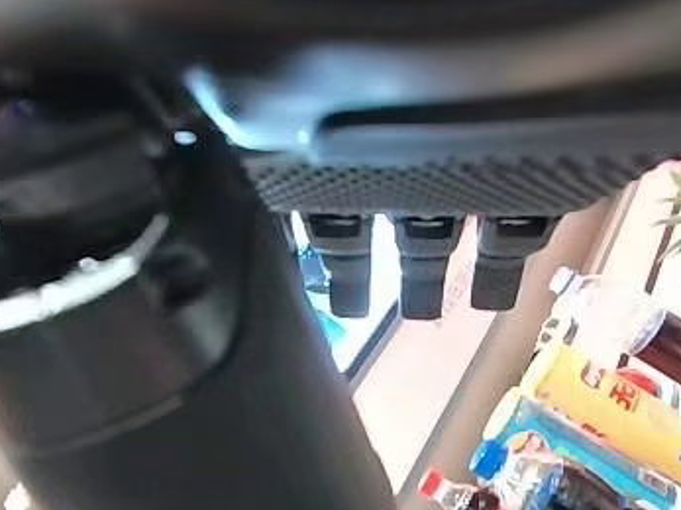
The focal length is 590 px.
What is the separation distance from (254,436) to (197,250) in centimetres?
2.1

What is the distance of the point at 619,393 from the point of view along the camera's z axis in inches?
22.14

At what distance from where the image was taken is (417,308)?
0.523ft

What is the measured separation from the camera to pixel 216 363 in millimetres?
60

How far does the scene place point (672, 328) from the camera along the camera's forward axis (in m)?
0.576

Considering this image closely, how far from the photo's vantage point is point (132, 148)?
0.188ft

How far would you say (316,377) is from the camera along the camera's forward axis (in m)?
0.071

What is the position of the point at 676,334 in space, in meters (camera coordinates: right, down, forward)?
(0.336, 0.079, 0.574)

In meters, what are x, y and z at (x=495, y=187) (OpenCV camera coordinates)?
(0.019, -0.008, 0.074)

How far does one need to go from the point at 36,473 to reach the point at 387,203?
53 mm

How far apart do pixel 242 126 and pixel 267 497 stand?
4.0cm

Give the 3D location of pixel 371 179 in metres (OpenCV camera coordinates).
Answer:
(0.004, -0.009, 0.074)

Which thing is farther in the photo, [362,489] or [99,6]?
[362,489]

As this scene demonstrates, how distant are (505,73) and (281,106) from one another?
2.0 cm

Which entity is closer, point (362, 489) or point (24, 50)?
point (24, 50)

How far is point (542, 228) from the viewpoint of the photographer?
0.126 meters

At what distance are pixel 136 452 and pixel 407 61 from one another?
46 millimetres

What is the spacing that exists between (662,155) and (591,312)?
61.9cm

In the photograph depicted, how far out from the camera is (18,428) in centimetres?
6.0

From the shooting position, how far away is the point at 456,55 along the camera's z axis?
5.4cm
